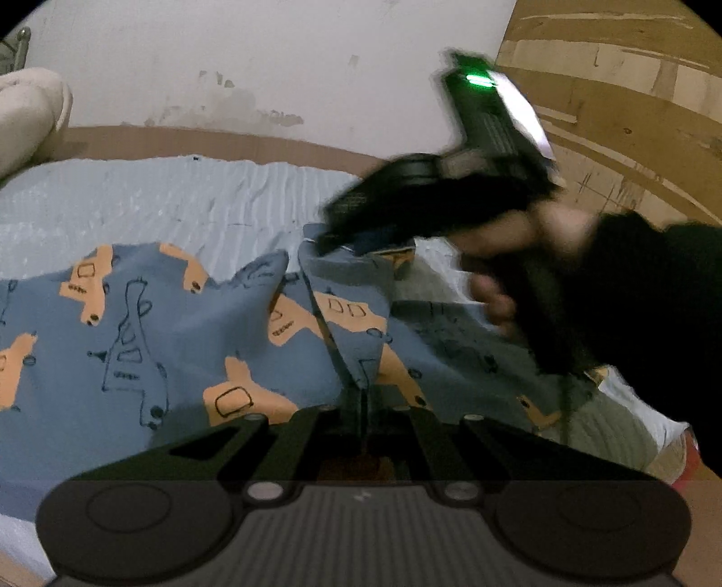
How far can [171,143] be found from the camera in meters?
0.822

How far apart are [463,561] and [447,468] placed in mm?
30

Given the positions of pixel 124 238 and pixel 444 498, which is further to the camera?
pixel 124 238

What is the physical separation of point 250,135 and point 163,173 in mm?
851

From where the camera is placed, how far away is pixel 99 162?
1.413 ft

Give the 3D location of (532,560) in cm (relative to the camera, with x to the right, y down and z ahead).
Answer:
(2.8, 4.2, 4.0)

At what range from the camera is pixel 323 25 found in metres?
0.960

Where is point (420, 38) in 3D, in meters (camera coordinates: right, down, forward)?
(0.230, -1.157, 1.056)

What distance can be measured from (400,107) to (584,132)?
2.587ft

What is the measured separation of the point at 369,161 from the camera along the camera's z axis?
1.222 m

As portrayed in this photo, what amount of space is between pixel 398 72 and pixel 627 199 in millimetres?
1030

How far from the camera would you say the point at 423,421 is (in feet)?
0.309

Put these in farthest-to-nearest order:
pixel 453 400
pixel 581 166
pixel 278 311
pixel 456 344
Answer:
pixel 581 166
pixel 456 344
pixel 278 311
pixel 453 400

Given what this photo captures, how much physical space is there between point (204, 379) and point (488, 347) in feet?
0.684

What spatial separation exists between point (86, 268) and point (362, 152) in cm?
135.3

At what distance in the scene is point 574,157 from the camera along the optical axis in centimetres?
80.6

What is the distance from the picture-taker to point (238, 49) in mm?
949

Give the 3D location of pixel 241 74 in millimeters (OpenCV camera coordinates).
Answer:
(-493, -945, 1021)

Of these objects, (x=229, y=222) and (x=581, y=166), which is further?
(x=581, y=166)

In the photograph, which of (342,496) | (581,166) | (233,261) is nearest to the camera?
(342,496)

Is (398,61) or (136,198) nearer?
(136,198)

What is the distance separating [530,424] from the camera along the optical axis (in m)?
0.194

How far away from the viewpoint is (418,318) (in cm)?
26.6
